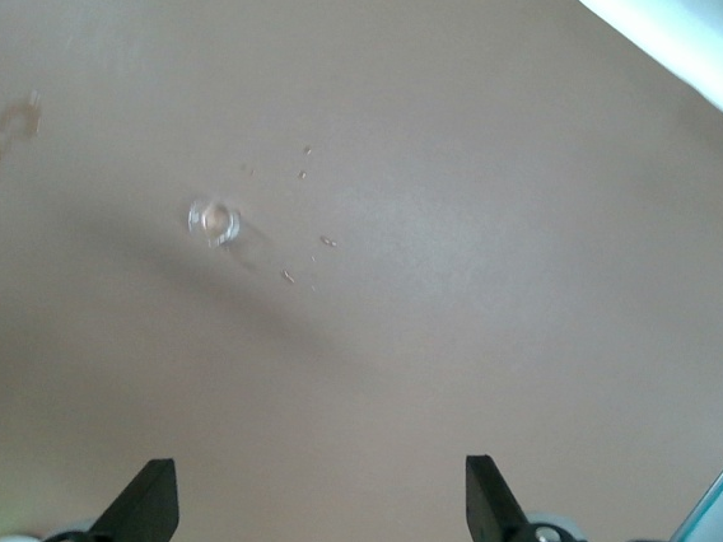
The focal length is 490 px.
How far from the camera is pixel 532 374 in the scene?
64.4 cm

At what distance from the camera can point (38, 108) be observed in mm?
594

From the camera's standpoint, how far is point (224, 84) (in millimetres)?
602

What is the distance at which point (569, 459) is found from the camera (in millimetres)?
654

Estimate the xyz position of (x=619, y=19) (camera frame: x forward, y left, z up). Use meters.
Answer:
(0.615, -0.318, 0.310)

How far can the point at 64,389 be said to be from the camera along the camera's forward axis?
61.9 centimetres

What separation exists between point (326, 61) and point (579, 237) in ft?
1.27

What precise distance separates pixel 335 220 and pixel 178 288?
0.705 ft

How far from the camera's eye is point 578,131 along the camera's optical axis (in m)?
0.62

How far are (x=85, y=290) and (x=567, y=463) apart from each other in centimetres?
66.7

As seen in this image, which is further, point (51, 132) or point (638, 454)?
point (638, 454)

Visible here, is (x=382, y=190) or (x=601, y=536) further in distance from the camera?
(x=601, y=536)

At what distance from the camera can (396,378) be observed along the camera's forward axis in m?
0.64

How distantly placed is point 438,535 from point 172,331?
447mm

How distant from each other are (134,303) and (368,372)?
1.017 feet

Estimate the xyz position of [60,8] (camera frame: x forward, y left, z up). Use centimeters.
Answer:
(58.8, 36.0, 31.4)

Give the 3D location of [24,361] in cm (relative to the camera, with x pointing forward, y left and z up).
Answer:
(61.4, 42.9, -11.6)

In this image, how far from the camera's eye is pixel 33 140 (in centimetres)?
59.6

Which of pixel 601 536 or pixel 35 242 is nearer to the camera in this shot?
pixel 35 242

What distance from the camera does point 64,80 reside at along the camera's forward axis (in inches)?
23.35

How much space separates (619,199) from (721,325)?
22.0cm
